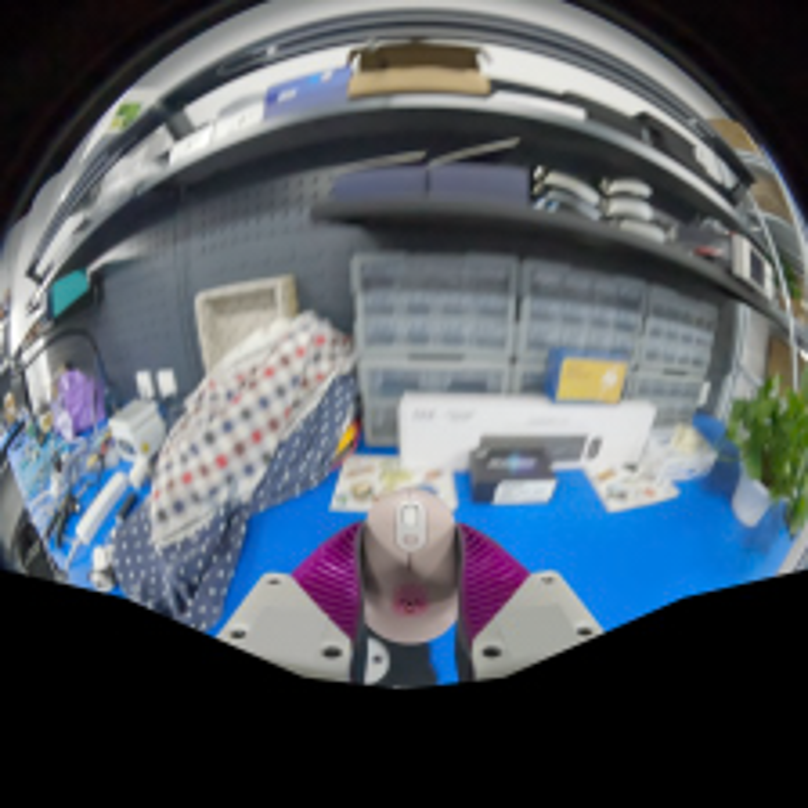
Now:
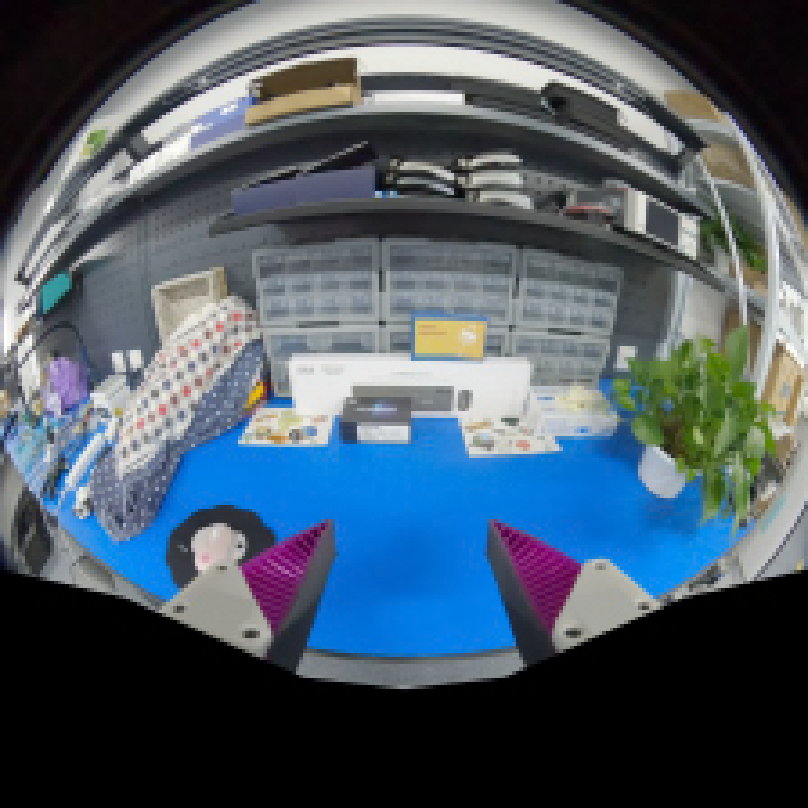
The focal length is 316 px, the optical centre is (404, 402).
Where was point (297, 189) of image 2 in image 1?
[433, 181]
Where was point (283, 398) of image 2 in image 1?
[378, 446]
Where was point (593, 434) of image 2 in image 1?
[697, 475]
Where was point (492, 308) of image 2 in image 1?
[621, 347]
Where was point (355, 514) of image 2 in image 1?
hidden
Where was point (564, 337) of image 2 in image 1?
[673, 377]
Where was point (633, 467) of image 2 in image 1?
[728, 502]
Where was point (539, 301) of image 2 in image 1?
[658, 340]
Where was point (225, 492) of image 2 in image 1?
hidden
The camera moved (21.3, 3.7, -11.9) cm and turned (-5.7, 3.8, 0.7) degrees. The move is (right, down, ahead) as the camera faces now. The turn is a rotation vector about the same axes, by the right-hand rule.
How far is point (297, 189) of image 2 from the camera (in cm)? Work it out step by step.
Match in image 1: (433, 181)
Lens distortion: too large to triangulate
Estimated depth: about 46.3 cm
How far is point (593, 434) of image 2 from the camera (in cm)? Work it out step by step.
Match in image 1: (697, 475)
Lens distortion: too large to triangulate
Estimated depth: about 65.1 cm
